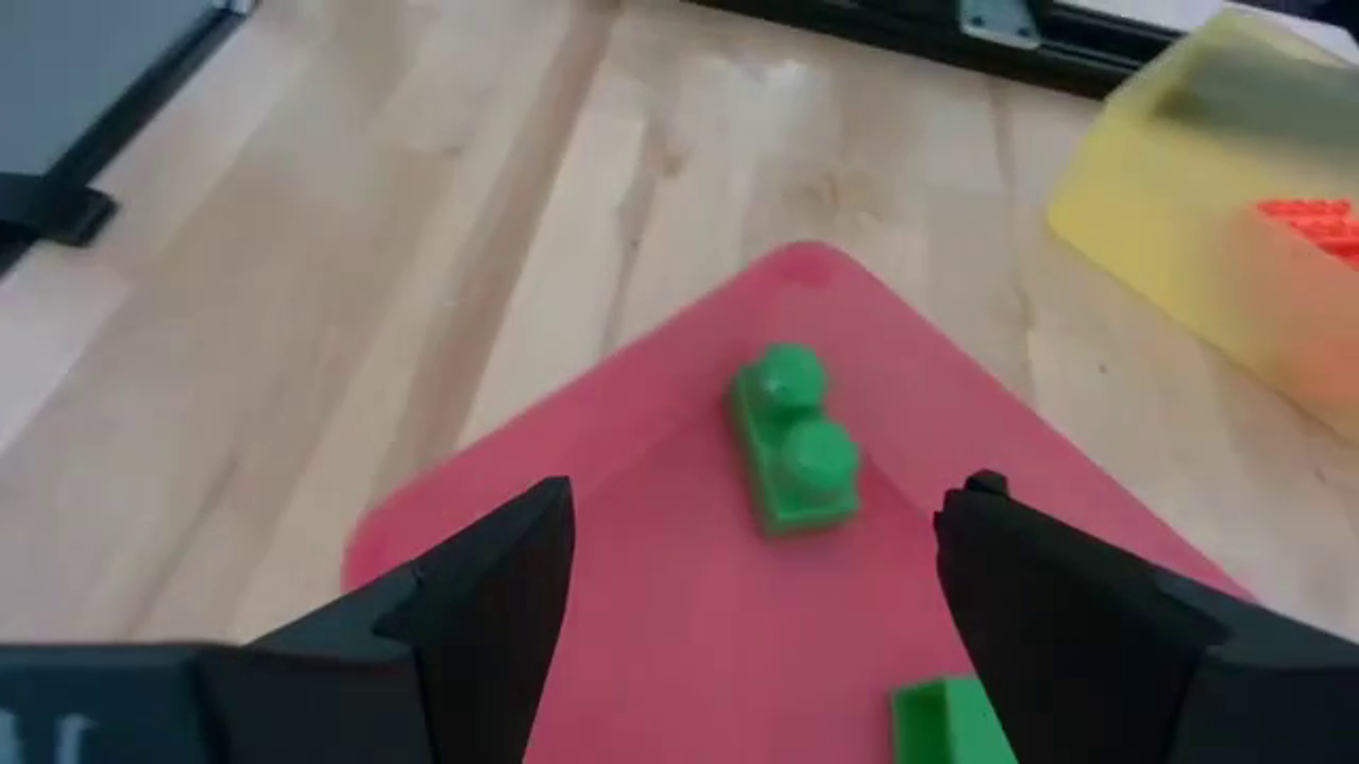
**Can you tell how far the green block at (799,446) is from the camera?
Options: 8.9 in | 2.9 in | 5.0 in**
8.9 in

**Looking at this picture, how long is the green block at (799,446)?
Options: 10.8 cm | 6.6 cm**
6.6 cm

